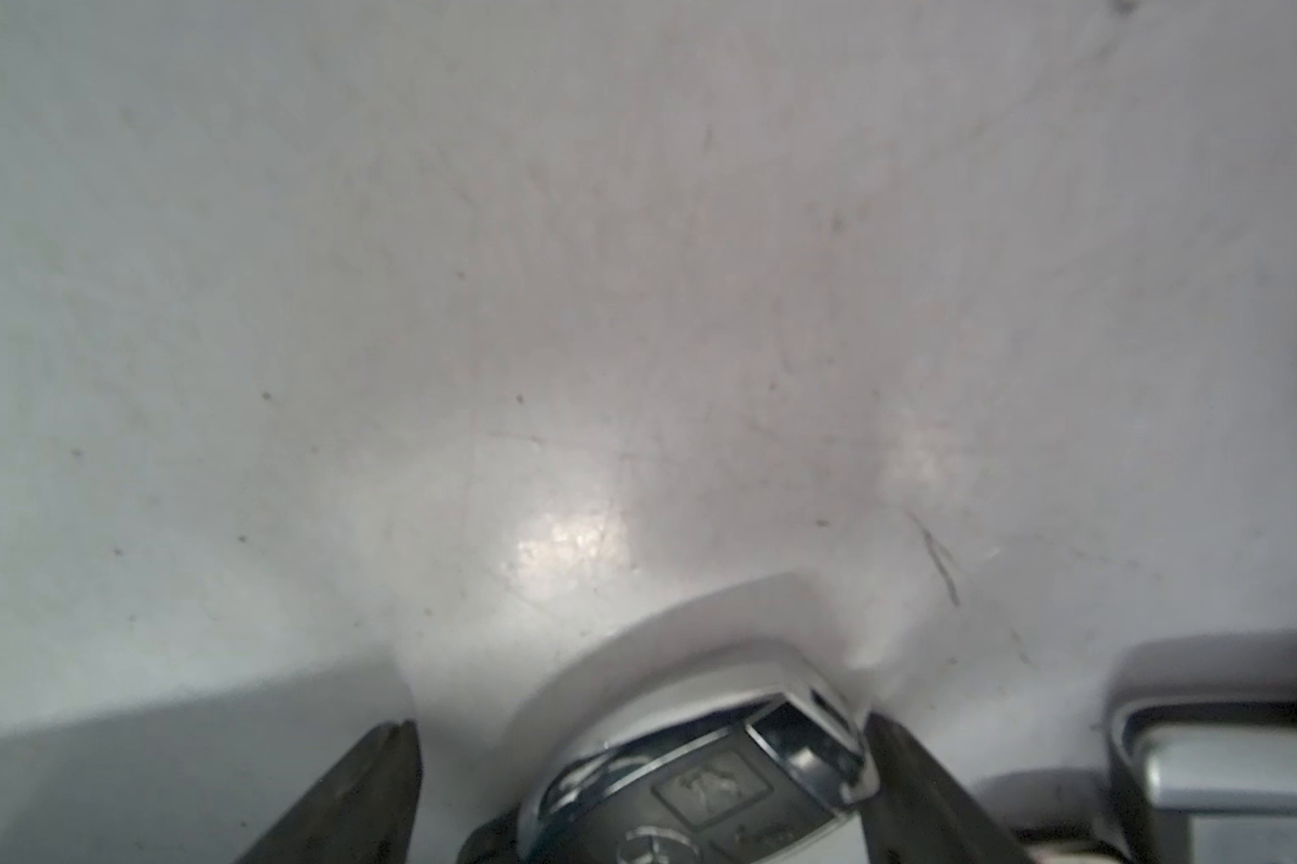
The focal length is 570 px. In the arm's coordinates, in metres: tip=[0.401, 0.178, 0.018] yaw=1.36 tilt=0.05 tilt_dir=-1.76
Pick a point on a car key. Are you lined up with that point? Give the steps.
Car key: pixel (689, 793)
Spot straight below the gripper: (644, 754)
Error right in the image ≈ 0.008 m
Error up in the image ≈ 0.007 m (as if seen from straight overhead; perspective puts the point's pixel below the landing spot)
Image right, in the arm's axes = (cos(yaw), sin(yaw)) = (cos(1.36), sin(1.36)) = (0.209, 0.978)
Image up, in the arm's axes = (-sin(yaw), cos(yaw)) = (-0.978, 0.209)
Move = error right × image right + error up × image up = 0.008 × (0.209, 0.978) + 0.007 × (-0.978, 0.209) = (-0.005, 0.009) m
Goal = tip + move = (0.401, 0.178) + (-0.005, 0.009) = (0.396, 0.187) m
Length of the move = √((-0.005)² + 0.009²) = 0.010 m
Lined up (within 0.02 m)? 0.010 < 0.02, so yes
